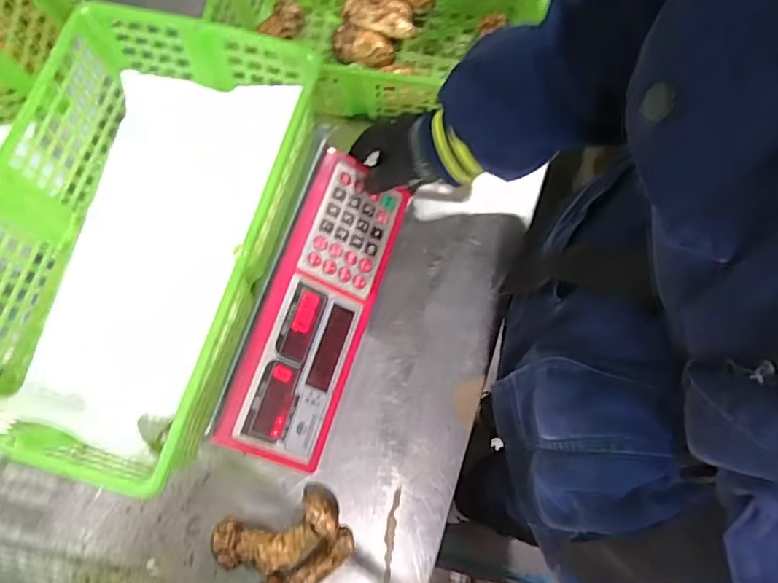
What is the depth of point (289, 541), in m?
0.475
